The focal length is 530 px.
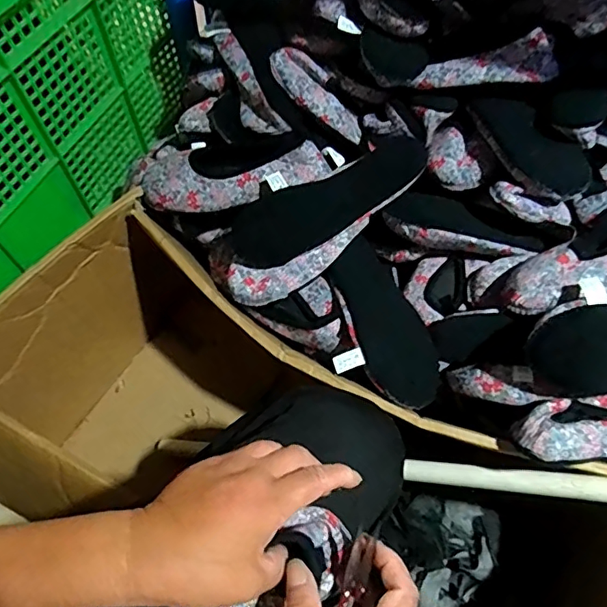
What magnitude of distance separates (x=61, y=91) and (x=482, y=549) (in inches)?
32.64

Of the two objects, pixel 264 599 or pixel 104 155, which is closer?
pixel 264 599

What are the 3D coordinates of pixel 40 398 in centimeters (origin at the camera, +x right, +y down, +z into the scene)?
(-37.3, 13.5, 75.0)

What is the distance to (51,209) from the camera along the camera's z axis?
2.490 ft

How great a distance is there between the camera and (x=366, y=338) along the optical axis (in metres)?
0.651

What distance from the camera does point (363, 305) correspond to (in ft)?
2.205

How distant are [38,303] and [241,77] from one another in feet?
1.328

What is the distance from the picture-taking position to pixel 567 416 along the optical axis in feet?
1.824

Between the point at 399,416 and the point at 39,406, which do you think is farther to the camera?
the point at 39,406

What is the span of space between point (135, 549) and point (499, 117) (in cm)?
67.0

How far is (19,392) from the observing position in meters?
0.713

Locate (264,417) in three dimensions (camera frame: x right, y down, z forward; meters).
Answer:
(-0.039, 0.112, 0.518)

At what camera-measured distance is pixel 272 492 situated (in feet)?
1.091

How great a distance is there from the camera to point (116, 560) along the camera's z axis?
0.296 meters

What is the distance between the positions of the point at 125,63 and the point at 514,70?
0.563m

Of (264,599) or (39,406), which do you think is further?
(39,406)

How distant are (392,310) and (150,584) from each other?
445 mm

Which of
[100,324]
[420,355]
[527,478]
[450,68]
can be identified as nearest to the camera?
[527,478]

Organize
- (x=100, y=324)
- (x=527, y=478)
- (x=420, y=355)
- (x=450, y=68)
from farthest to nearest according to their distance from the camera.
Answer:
(x=100, y=324)
(x=450, y=68)
(x=420, y=355)
(x=527, y=478)

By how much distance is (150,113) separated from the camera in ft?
2.967

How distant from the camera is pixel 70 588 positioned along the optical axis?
293mm

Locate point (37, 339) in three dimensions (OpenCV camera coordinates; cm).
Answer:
(-35.1, 4.7, 69.8)

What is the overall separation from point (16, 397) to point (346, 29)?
0.668 metres
